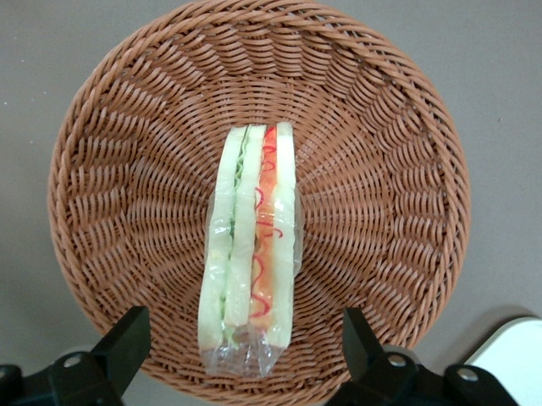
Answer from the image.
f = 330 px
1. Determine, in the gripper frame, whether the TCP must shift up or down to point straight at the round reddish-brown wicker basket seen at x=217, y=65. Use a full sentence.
In the gripper's own frame, pointing straight at the round reddish-brown wicker basket seen at x=217, y=65 requires the gripper to move up.
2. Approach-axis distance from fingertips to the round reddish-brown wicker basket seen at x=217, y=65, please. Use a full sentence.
Depth-wise, along the approach, the round reddish-brown wicker basket seen at x=217, y=65 lies in front of the fingers by 10.1 centimetres.
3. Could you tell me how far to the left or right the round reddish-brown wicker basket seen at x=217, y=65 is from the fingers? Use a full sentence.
The TCP must translate sideways to align with the round reddish-brown wicker basket seen at x=217, y=65, by 2.8 centimetres left.
